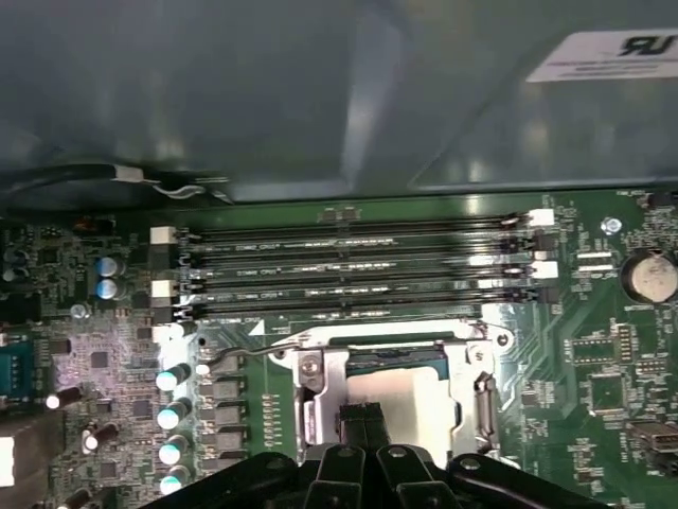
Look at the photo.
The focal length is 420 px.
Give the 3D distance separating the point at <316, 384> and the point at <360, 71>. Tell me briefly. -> Roughly 12.9 centimeters in a straight line.
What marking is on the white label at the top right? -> A backwards R joined to a U
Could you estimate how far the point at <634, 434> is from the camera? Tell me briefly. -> About 17.9 centimeters from the camera.
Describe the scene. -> A black gripper reaches in from the bottom toward a metal CPU socket on a green motherboard. Long black memory slots run across the board above the socket, with capacitors and other small components on the left. A shiny grey metal panel with a white label fills the top of the view.
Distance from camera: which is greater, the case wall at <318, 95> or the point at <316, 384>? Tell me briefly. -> The point at <316, 384>, by depth.
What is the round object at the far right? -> A coin cell battery
